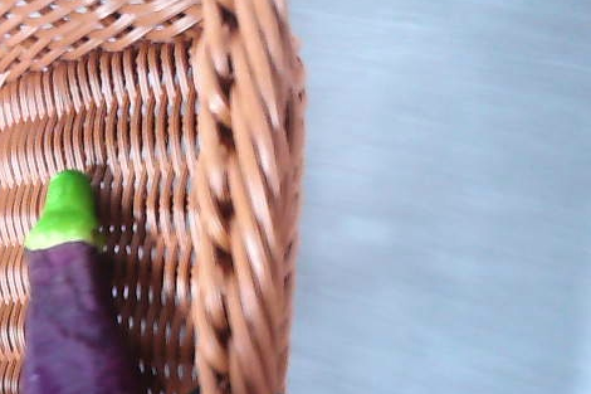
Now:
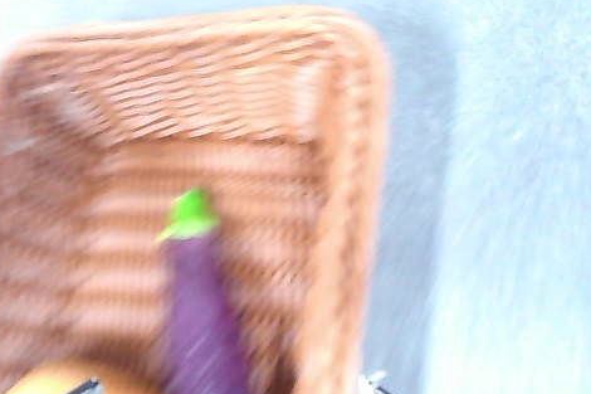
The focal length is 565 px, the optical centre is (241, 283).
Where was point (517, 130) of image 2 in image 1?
out of view
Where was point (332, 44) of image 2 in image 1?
out of view
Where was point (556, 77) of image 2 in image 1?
out of view
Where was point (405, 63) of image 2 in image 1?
out of view
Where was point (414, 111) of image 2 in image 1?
out of view
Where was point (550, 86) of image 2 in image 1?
out of view
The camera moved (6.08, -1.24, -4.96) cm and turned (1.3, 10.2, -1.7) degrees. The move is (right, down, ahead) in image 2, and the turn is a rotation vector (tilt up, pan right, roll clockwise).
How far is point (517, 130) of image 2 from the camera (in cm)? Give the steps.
Match in image 1: out of view, so can't triangulate
Depth: about 25.1 cm
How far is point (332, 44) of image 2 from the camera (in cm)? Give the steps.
Match in image 1: out of view, so can't triangulate
Depth: about 21.6 cm
